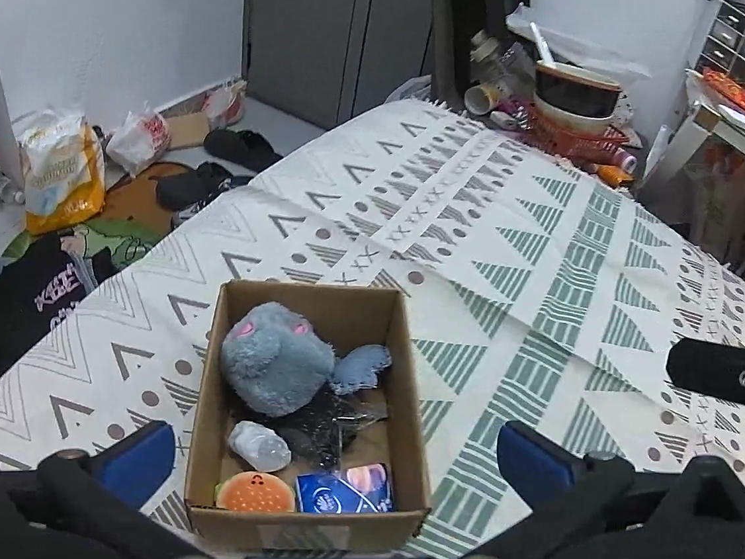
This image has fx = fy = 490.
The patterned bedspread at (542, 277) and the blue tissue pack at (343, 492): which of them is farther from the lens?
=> patterned bedspread
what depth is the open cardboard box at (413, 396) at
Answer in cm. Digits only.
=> 35.8
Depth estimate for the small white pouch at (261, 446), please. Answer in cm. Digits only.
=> 37.4
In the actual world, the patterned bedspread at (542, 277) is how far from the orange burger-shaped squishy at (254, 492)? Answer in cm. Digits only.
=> 44.3
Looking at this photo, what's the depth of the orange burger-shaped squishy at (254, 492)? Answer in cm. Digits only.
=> 35.3
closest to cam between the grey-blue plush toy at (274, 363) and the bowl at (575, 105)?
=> grey-blue plush toy
